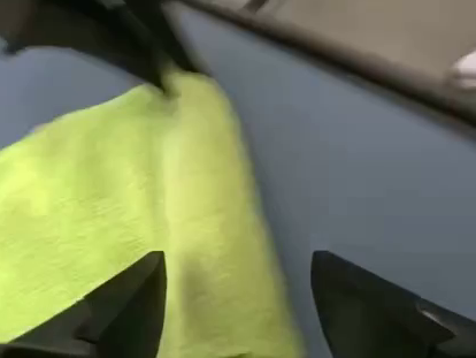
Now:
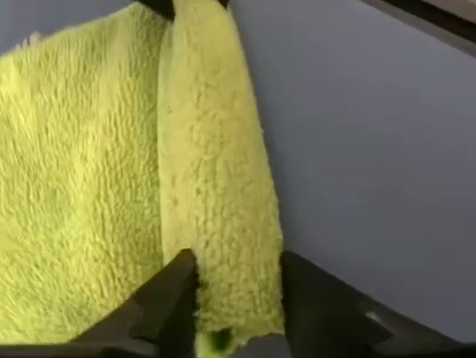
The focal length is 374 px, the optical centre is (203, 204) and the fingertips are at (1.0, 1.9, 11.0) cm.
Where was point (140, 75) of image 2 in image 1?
[144, 152]
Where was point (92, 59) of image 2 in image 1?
[98, 141]
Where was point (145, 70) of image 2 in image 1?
[148, 147]
